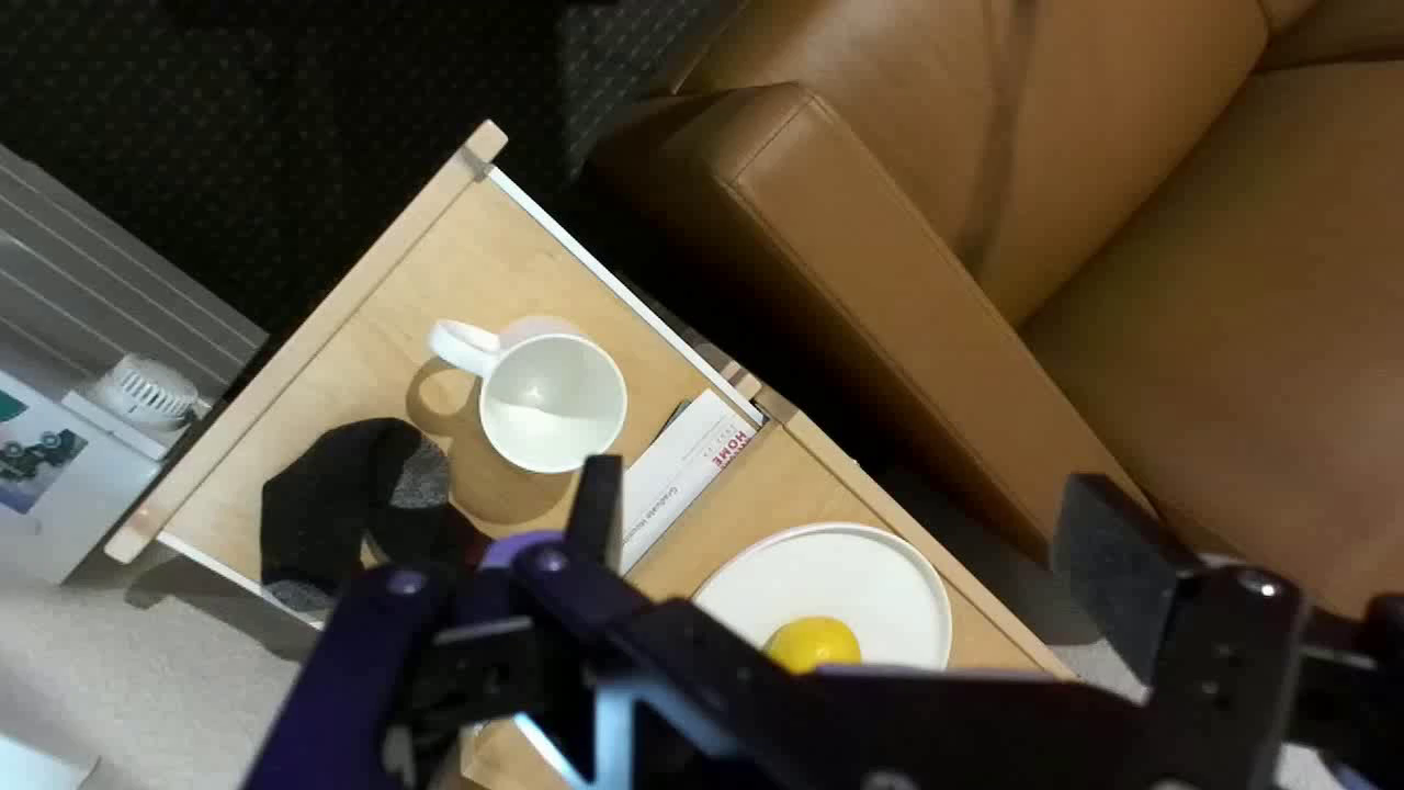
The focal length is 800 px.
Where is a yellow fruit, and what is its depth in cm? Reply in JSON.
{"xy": [814, 642], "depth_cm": 62.3}
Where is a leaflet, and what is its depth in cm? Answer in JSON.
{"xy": [679, 472], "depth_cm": 62.5}
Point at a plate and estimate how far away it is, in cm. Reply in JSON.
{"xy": [867, 571], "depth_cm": 64.6}
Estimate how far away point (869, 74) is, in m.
0.829
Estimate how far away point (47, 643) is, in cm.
58.0
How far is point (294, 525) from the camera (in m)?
0.548
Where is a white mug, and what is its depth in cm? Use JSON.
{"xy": [554, 404], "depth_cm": 56.9}
